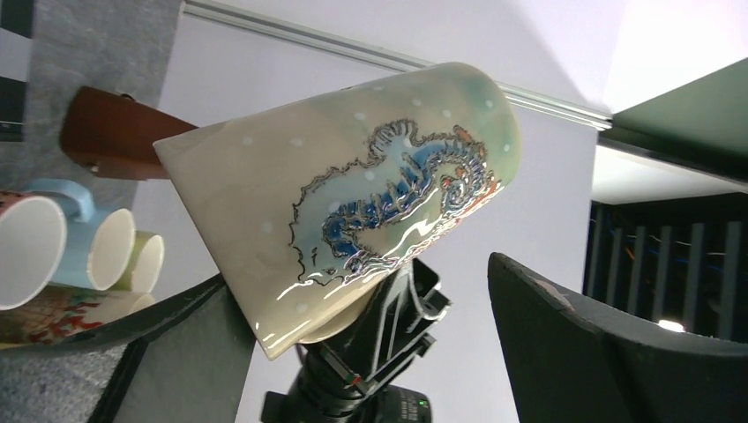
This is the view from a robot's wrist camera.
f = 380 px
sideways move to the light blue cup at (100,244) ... 10 inches to the left
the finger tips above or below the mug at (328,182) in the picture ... below
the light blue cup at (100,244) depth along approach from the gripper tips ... 5 inches
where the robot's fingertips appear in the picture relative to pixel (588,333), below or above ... above
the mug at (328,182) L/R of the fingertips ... left
